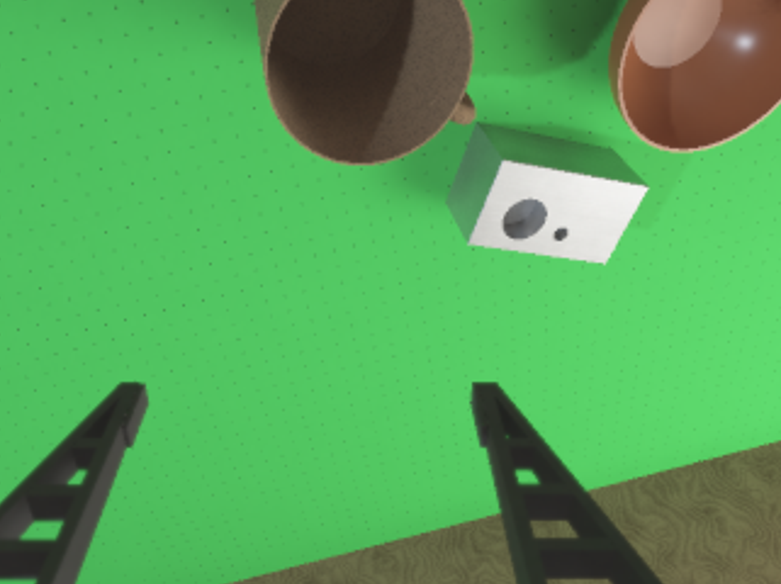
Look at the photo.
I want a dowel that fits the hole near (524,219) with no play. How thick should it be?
3.0 centimetres.
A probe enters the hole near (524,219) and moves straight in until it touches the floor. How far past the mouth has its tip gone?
2.0 centimetres.
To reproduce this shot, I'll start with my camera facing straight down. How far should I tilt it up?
39 deg.
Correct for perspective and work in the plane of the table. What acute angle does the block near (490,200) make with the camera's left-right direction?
17 deg.
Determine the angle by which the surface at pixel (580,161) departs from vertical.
0 deg.
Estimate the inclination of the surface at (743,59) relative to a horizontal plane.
50 deg.
